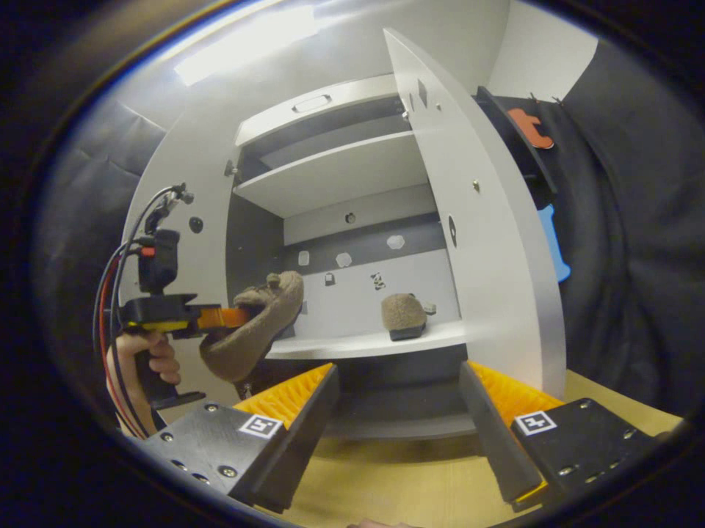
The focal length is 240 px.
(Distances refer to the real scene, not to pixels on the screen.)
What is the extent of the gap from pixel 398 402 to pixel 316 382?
1.447 ft

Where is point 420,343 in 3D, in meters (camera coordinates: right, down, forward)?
(0.097, 0.135, 0.320)

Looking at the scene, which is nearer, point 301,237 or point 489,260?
point 489,260

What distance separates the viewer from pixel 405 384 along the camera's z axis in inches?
21.10

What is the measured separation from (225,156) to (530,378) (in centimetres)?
72.3

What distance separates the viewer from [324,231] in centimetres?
72.4

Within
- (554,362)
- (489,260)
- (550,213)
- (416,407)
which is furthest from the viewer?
(550,213)

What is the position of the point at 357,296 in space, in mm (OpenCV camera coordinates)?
(12, 104, 655)

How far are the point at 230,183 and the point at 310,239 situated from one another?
320 millimetres

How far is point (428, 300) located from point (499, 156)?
52.9cm

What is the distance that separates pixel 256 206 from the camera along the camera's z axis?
0.65 meters

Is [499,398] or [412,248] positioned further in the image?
[412,248]

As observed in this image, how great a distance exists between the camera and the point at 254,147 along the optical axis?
22.84 inches

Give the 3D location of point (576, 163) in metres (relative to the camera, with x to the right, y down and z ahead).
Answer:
(0.822, -0.463, 0.505)

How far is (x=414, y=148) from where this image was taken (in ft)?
1.52

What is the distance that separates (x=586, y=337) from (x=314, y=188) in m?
1.05

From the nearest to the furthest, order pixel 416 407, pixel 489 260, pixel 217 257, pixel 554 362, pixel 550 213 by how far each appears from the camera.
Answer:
1. pixel 554 362
2. pixel 489 260
3. pixel 416 407
4. pixel 217 257
5. pixel 550 213

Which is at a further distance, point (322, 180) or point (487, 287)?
point (322, 180)

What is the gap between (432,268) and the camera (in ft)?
1.95

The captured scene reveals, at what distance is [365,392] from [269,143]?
0.83 m

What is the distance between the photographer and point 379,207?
0.68 meters

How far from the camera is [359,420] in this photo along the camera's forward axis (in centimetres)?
38.1

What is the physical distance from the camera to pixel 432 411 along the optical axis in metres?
0.36
